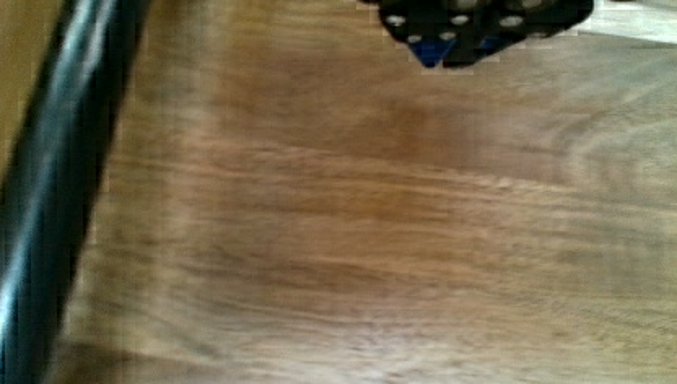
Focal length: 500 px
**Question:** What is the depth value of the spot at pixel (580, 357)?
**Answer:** The camera is separated from the spot at pixel (580, 357) by 176 millimetres.

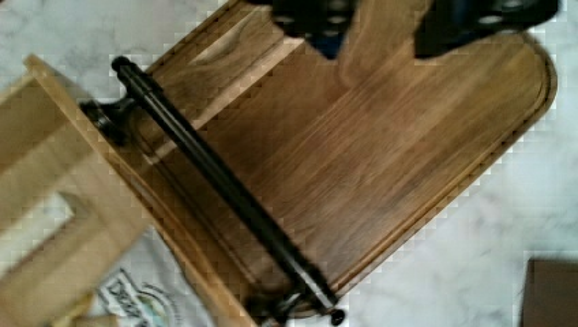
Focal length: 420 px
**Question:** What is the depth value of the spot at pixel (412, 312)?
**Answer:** The camera is separated from the spot at pixel (412, 312) by 408 millimetres.

